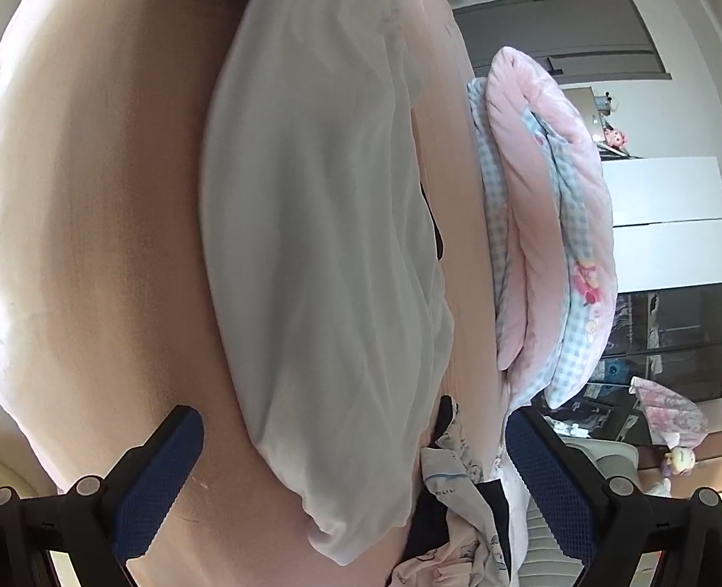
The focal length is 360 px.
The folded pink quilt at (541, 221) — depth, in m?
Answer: Approximately 0.777 metres.
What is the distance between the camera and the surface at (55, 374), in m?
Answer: Approximately 0.069 metres.
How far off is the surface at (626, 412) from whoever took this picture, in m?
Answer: Approximately 1.866 metres.
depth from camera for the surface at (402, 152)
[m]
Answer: Approximately 0.233 metres.
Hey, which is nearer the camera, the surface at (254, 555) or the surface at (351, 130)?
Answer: The surface at (254, 555).
